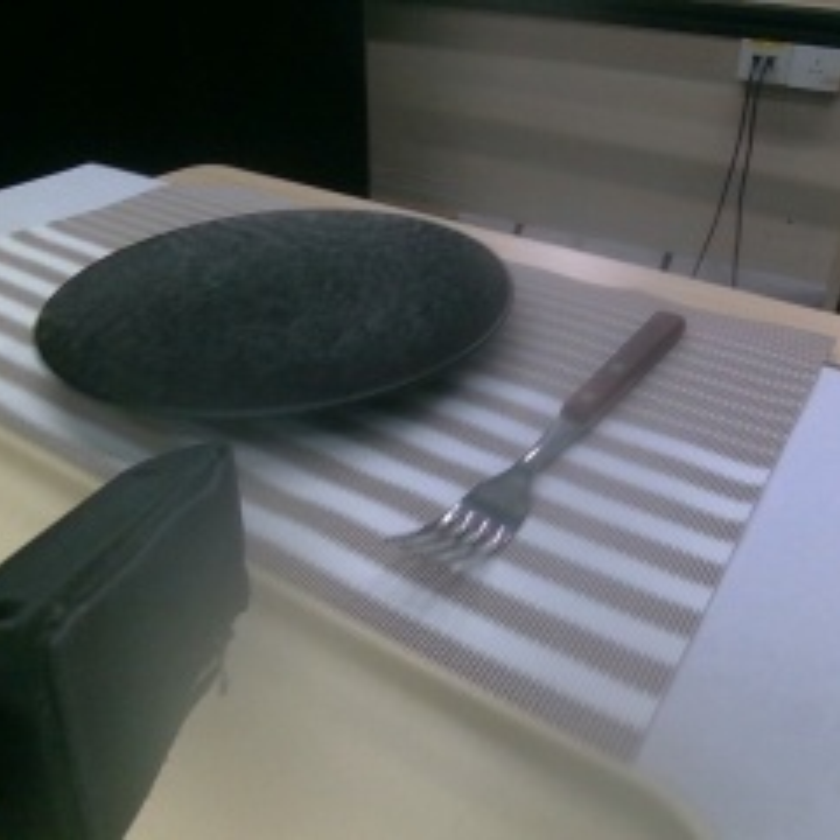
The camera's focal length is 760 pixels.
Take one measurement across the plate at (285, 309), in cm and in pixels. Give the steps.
Real size ≈ 20.0 cm
Opposite edges: (35, 334), (509, 291)
Apparent size = √((509 - 35)² + (334 - 291)²) = 476 px
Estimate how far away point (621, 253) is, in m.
1.542
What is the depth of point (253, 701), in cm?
19.5
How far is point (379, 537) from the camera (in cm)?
24.9
